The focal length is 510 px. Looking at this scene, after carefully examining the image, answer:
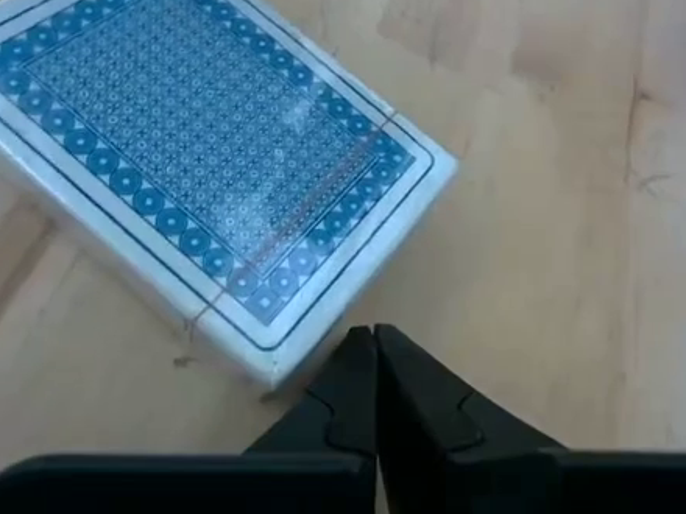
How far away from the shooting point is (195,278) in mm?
80

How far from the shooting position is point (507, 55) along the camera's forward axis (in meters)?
0.14

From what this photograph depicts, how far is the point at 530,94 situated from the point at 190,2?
3.54 inches

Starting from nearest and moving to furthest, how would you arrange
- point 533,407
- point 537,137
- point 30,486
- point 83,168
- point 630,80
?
point 30,486
point 83,168
point 533,407
point 537,137
point 630,80

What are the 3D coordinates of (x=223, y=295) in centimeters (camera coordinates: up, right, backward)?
(-0.6, -1.9, -8.0)

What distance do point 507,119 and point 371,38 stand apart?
0.04 metres

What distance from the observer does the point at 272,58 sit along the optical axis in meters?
0.11

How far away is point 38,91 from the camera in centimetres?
8.6

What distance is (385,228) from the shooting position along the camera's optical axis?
102 millimetres

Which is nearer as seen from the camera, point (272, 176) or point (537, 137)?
point (272, 176)

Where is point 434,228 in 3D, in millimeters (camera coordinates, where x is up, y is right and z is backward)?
(6, 20, -113)

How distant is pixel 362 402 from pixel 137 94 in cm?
6.8

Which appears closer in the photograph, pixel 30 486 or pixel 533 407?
pixel 30 486

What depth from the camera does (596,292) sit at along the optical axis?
0.12 meters

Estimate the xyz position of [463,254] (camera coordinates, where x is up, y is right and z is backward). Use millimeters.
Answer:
(0, 26, -112)

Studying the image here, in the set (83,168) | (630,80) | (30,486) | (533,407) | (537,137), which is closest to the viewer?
(30,486)

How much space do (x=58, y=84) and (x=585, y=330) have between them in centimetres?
11.8

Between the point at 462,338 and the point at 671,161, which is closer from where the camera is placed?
the point at 462,338

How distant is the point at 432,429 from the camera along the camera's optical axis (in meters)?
0.06

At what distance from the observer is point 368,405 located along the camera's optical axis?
7.0 cm

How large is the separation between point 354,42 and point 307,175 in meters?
0.05

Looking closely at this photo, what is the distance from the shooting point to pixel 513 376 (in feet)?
0.35
